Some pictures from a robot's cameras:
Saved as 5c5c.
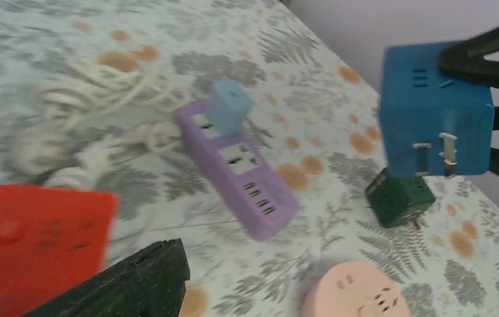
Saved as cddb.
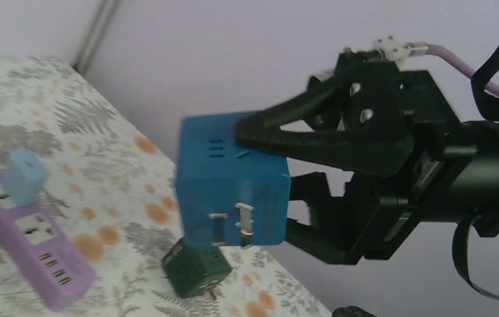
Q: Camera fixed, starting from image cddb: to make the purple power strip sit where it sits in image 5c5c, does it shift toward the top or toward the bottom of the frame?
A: Toward the top.
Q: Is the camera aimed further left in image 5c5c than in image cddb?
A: Yes.
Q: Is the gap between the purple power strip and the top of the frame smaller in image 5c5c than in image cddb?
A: Yes.
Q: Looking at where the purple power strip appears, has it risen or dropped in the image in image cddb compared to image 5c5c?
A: Dropped.
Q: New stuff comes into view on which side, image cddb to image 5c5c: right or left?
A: Left.
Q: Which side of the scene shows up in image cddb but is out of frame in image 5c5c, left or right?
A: Right.
